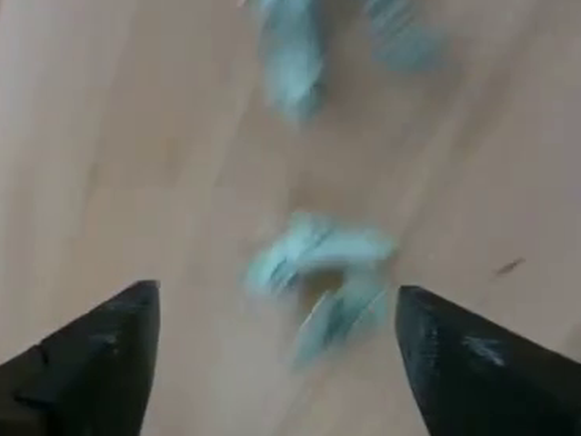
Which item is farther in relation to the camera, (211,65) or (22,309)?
(22,309)

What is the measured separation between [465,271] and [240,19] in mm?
112

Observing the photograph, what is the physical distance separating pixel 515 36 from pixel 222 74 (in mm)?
87

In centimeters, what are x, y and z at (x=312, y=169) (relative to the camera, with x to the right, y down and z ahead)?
(0.7, -1.6, 17.2)

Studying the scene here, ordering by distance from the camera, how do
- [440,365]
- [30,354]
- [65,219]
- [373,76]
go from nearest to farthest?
1. [30,354]
2. [440,365]
3. [373,76]
4. [65,219]

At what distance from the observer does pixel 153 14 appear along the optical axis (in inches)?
6.25

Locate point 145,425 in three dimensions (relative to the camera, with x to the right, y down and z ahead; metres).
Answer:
(-0.065, 0.093, 0.220)

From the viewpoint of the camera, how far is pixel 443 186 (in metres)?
0.171

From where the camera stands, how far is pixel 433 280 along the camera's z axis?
18.3cm

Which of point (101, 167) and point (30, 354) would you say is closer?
point (30, 354)

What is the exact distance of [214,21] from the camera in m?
0.158

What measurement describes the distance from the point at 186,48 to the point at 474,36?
0.286 ft

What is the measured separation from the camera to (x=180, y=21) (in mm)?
159

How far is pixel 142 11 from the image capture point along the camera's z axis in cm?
15.9

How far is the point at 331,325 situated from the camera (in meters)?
0.192

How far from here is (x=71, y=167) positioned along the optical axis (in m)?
0.179

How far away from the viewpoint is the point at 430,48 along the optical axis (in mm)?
156

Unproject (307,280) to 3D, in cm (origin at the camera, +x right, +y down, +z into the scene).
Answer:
(0.6, 2.3, 18.7)

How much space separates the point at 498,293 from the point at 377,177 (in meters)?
0.059

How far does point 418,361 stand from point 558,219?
9.8 cm

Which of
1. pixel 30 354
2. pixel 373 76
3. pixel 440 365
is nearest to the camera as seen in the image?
pixel 30 354

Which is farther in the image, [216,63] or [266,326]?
[266,326]

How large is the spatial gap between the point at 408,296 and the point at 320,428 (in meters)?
0.127
